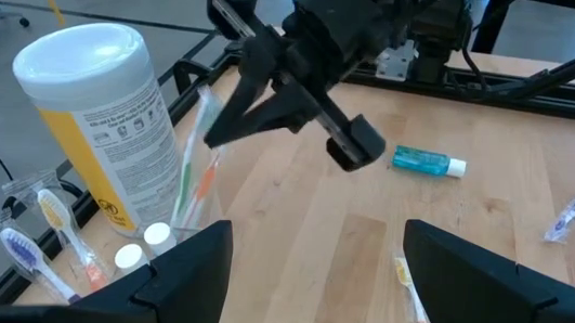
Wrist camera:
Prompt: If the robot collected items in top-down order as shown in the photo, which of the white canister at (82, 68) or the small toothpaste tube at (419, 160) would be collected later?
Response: The small toothpaste tube.

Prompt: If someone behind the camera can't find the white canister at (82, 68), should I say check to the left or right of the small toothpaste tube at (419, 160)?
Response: Left.

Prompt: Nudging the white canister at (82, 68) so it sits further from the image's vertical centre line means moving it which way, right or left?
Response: Left.

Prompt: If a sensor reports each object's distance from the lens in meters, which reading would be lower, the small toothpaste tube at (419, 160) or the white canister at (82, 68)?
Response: The white canister.

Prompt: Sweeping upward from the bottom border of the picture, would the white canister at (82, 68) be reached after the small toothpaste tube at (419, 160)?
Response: Yes.

